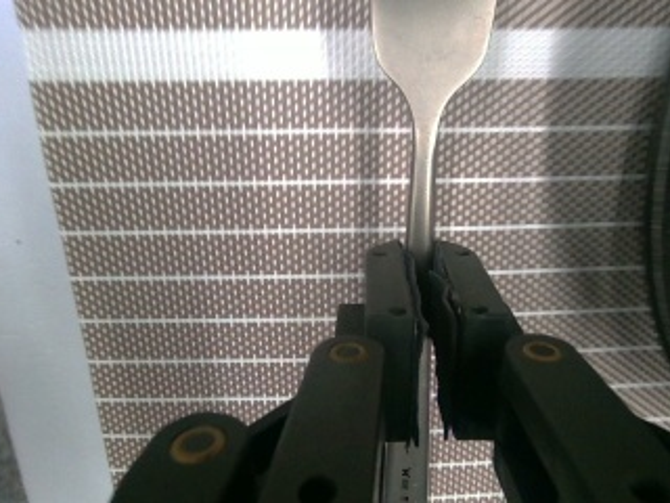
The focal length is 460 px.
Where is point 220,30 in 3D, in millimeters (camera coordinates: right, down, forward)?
(-27, -52, 109)

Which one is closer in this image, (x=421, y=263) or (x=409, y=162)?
(x=421, y=263)

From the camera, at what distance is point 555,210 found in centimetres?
11.8

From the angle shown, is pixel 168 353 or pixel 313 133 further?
pixel 168 353

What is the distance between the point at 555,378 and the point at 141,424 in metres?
0.130

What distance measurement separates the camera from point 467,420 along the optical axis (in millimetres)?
77

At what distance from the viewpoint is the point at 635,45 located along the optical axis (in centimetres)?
10.5

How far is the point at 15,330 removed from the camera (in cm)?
13.9

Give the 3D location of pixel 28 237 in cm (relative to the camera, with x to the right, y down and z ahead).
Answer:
(-8.2, -0.4, 12.9)

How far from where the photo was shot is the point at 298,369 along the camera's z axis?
138 mm

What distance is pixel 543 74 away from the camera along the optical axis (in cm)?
10.8

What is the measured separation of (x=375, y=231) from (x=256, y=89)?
4.7 centimetres

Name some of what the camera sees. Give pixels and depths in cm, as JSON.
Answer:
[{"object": "fork", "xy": [426, 103], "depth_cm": 8.6}]

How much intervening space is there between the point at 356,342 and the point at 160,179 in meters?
0.076

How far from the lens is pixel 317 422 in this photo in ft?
0.186

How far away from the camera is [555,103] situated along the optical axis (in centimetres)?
11.0

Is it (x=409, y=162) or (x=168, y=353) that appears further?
(x=168, y=353)

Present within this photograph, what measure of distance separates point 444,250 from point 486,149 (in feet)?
0.121
